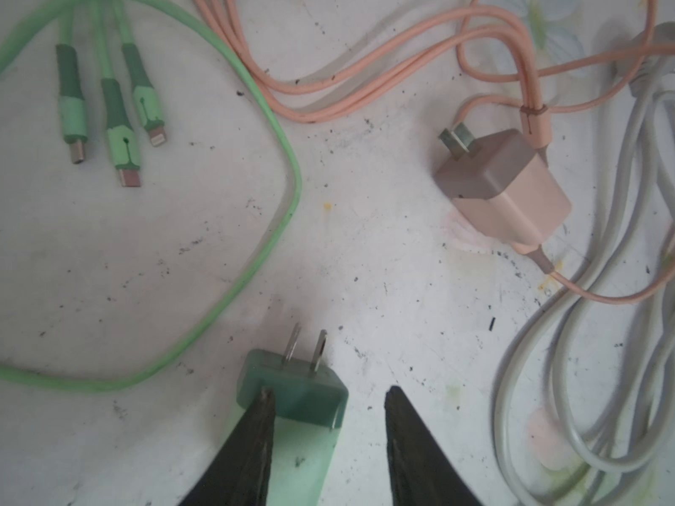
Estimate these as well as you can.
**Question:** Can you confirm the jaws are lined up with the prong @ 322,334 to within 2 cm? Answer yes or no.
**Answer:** Yes.

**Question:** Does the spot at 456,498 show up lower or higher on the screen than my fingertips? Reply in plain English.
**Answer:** In the image, the spot at 456,498 appears lower than the fingertips.

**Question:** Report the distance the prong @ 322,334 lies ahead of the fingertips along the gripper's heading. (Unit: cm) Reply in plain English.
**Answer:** Along the gripper's pointing direction, the prong @ 322,334 lies ahead of the fingertips by 4.0 cm.

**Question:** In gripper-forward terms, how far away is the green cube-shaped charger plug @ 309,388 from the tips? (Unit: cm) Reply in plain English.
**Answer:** The fingertips would draw even with the green cube-shaped charger plug @ 309,388 after a forward move of 0.8 cm.

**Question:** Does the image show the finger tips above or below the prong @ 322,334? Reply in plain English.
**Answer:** In the image, the finger tips are below the prong @ 322,334.

